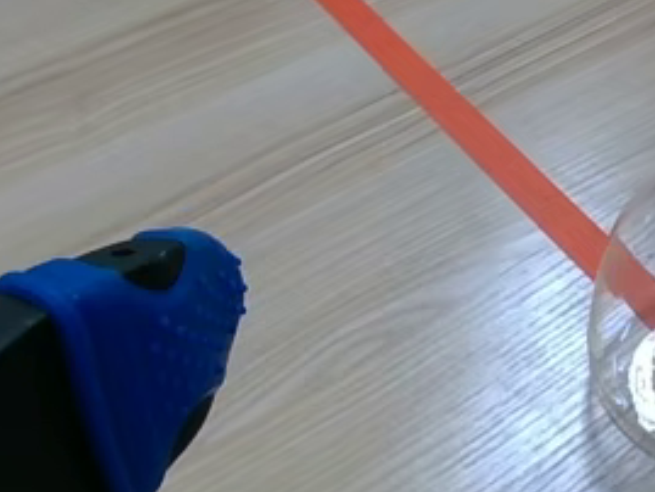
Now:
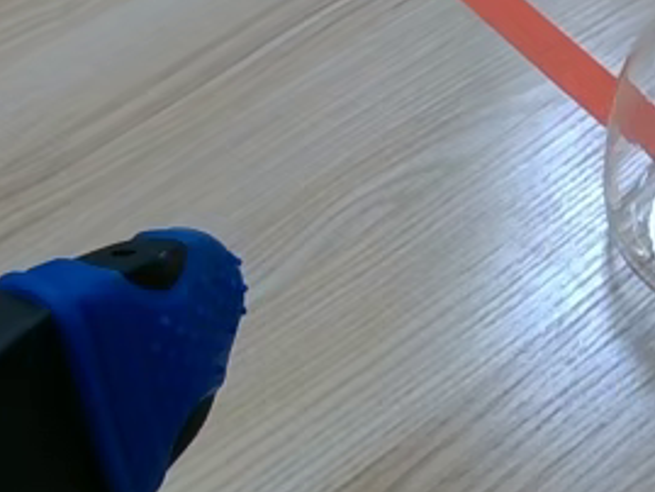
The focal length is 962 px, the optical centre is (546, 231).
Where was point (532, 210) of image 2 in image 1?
[517, 354]
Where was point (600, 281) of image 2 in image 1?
[579, 428]
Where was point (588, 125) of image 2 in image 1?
[574, 275]
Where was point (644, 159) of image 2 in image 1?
[626, 312]
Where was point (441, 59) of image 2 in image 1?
[438, 203]
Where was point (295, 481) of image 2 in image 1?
out of view
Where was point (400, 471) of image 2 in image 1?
out of view
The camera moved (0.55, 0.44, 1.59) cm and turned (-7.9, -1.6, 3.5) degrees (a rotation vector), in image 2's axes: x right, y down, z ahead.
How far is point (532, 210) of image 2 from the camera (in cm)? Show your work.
Match in image 1: (517, 354)
Lens distortion: small
Corrected for the turn = (517, 354) rotated by (7.9, 1.6, -3.5) degrees = (547, 221)
Shift in x = 547 − 532 = 15 px
Pixels from centre = 547 − 546 = 1 px
Depth = (focal length × move right − pixels from centre × move ahead) ÷ shift = (962 × 0.55 − 1 × 1.59) ÷ 15 = (529.1 − 1.59) ÷ 15 = 527.51 ÷ 15 = 35.2 cm
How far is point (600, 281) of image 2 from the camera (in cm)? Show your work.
Match in image 1: (579, 428)
Lens distortion: small
Corrected for the turn = (579, 428) rotated by (7.9, 1.6, -3.5) degrees = (613, 290)
Shift in x = 613 − 600 = 13 px
Pixels from centre = 613 − 546 = 67 px
Depth = (focal length × move right − pixels from centre × move ahead) ÷ shift = (962 × 0.55 − 67 × 1.59) ÷ 13 = (529.1 − 106.53) ÷ 13 = 422.57 ÷ 13 = 32.5 cm
